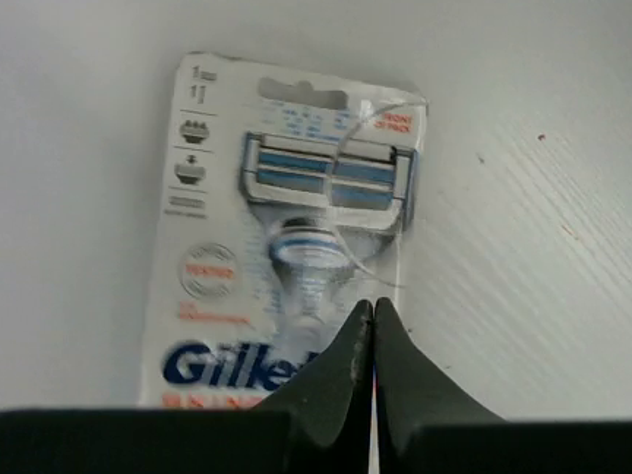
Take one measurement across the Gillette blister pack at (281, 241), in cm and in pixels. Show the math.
Actual size: about 11.1 cm
Edges: (158, 227), (402, 256)
Size in pixels = sqrt((402 - 158)^2 + (256 - 227)^2) = 246 px
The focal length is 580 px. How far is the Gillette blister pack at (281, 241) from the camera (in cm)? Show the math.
Depth = focal length * actual size / size in pixels = 580 * 11.1 / 246 = 26.2 cm
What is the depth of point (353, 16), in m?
0.249
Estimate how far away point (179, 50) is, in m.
0.246
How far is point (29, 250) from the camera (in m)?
0.253
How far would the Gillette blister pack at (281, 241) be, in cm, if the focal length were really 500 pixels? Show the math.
Depth = focal length * actual size / size in pixels = 500 * 11.1 / 246 = 22.6 cm
